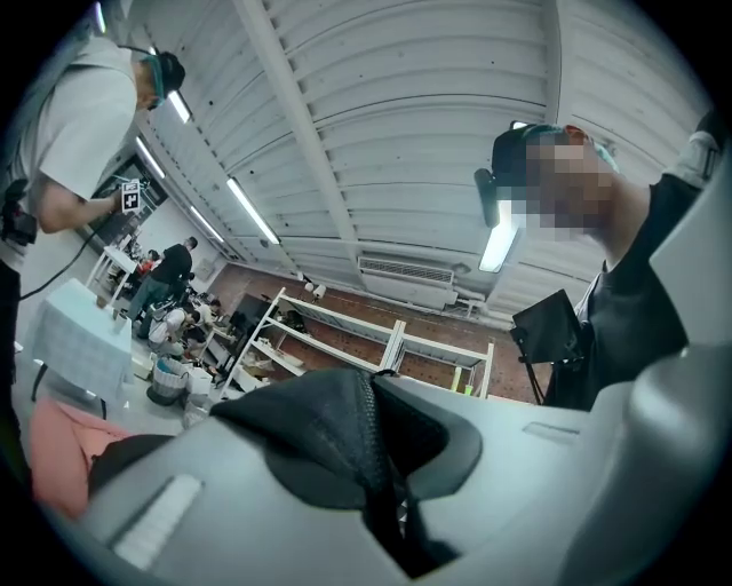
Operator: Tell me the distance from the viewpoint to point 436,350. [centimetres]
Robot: about 184.1 cm
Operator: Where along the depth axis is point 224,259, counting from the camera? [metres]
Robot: about 5.327 m
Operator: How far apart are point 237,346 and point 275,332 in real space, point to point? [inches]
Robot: about 33.8 in
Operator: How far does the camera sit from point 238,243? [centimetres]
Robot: about 443.3 cm
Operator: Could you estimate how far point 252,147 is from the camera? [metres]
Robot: about 1.631 m
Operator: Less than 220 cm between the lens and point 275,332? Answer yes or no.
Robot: no
